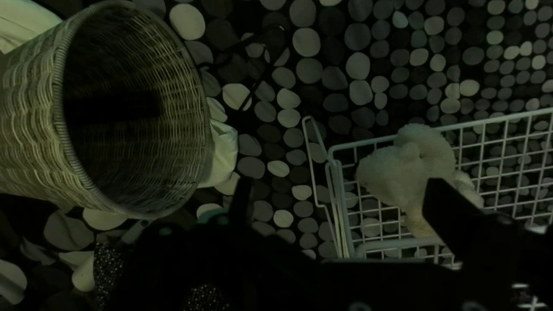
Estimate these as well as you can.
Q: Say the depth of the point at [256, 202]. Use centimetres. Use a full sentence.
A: The point at [256, 202] has a depth from the camera of 65.2 centimetres.
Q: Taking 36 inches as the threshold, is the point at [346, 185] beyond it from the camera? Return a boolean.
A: false
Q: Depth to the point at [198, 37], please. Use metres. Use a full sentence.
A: Seen from the camera, the point at [198, 37] lies at a depth of 0.508 metres.
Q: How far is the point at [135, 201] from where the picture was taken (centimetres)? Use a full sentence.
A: The range from the camera to the point at [135, 201] is 46.1 centimetres.
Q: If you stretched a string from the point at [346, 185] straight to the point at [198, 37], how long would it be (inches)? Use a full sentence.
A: The estimated distance from the point at [198, 37] to the point at [346, 185] is 14.8 inches.
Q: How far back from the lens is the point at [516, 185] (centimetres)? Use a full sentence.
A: The point at [516, 185] sits 60.0 centimetres from the camera.
